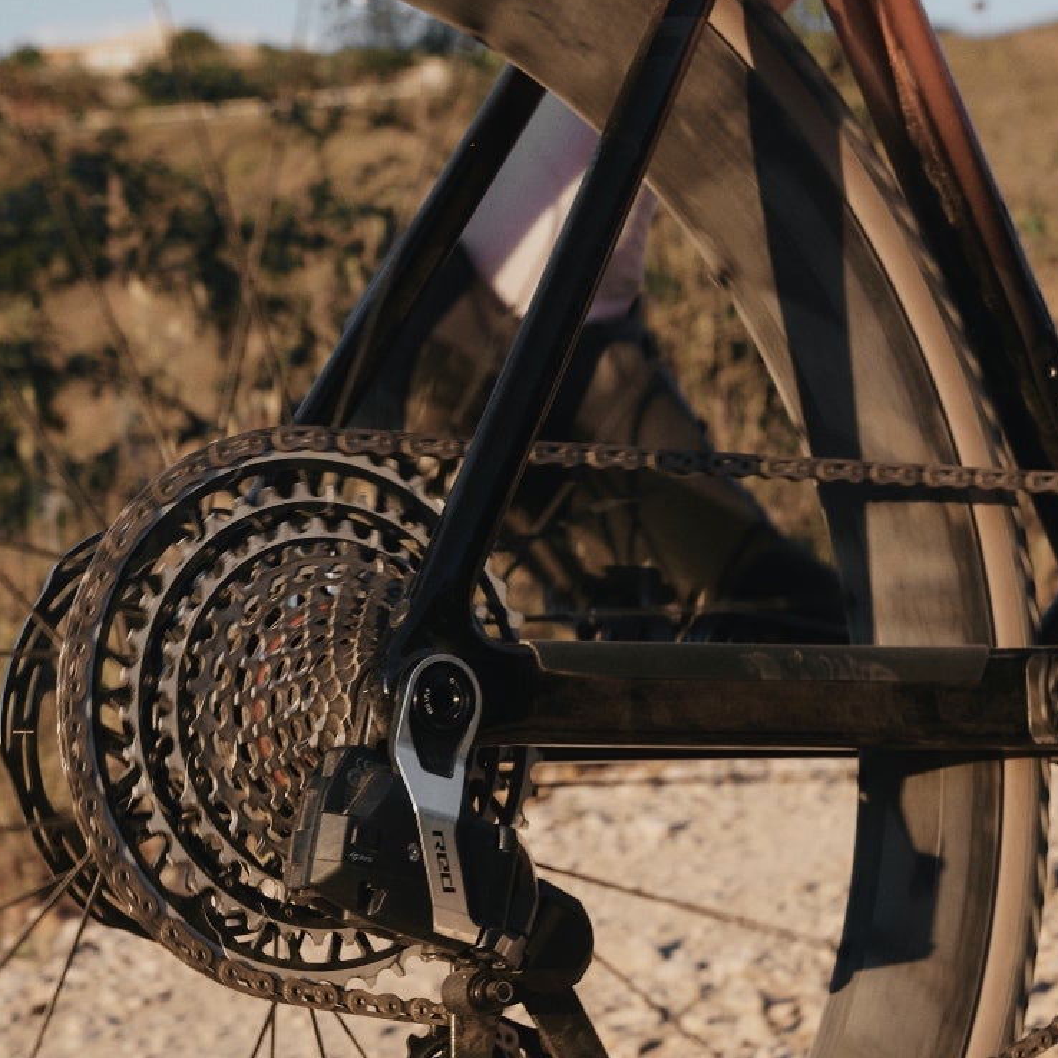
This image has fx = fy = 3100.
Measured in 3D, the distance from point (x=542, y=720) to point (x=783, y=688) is 0.1 m.
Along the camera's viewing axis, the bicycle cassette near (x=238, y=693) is 1.3 m out.
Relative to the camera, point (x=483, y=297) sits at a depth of 1.5 m.
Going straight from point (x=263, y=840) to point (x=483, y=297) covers 0.3 m.
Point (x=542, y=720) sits 1.3 m from the camera.
